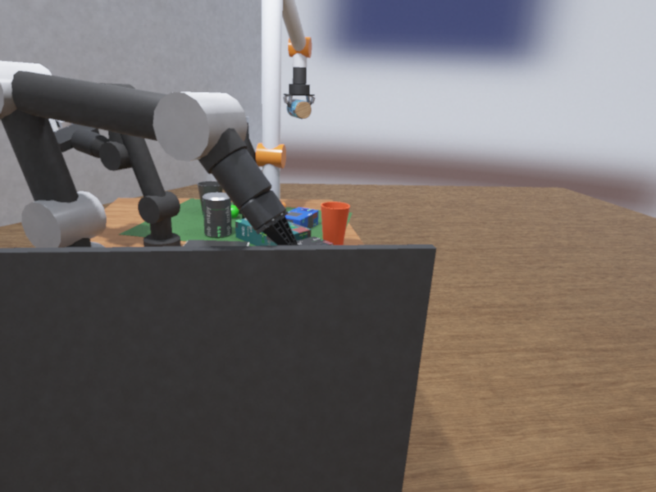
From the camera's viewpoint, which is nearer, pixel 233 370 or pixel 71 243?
pixel 233 370

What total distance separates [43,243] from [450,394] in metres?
1.579

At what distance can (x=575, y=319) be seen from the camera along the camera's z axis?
99.45 inches

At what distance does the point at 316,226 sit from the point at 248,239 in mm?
246

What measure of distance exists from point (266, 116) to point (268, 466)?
0.941 m

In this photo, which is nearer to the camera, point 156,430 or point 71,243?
point 156,430

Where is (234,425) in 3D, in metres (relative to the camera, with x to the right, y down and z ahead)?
(-0.173, 0.330, 0.803)

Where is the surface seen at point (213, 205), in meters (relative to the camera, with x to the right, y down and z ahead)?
(-0.299, -0.106, 1.139)

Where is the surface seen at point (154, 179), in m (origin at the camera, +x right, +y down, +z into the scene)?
(-0.400, -0.152, 1.006)

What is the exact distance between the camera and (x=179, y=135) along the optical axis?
2.238 feet

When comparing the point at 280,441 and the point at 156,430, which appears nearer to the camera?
the point at 156,430

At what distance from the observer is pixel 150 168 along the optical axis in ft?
3.287

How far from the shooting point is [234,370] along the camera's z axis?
0.763 m

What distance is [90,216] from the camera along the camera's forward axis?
3.013 ft

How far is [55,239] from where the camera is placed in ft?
2.841

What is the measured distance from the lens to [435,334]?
2283mm

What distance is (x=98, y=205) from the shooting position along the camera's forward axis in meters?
0.942

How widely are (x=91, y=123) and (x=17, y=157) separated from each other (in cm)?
21.3

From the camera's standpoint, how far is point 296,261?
71.2cm

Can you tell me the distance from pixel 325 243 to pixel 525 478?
1.079 meters

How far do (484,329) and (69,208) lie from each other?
208.8 centimetres
